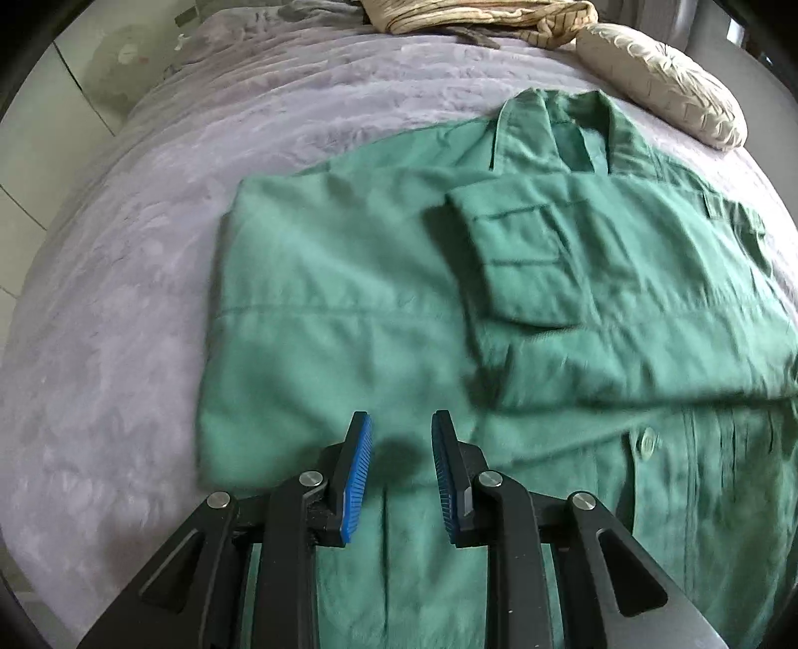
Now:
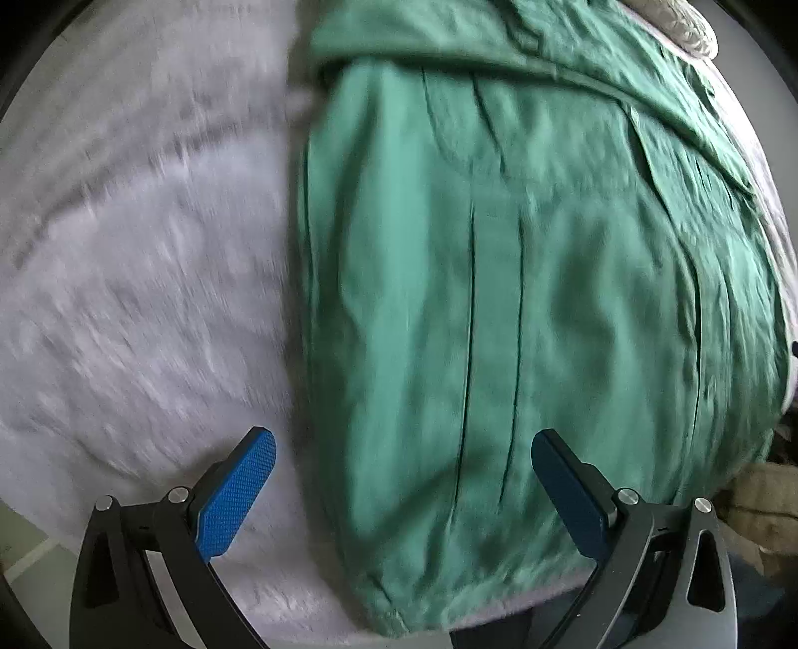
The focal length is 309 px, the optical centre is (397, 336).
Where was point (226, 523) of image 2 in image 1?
on the gripper
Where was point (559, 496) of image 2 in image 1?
on the gripper
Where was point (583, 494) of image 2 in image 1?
on the gripper
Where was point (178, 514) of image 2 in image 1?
on the gripper
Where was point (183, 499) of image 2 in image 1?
on the gripper
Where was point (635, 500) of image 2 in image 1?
on the gripper
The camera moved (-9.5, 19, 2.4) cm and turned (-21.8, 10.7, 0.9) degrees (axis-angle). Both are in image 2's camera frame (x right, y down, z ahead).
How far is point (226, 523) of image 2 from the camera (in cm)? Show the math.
Match in image 1: it moves with the camera, so can't triangulate
Depth by eye ≈ 6.6 cm
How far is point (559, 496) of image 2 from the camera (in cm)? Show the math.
Match in image 1: it moves with the camera, so can't triangulate
Depth by eye ≈ 8.2 cm
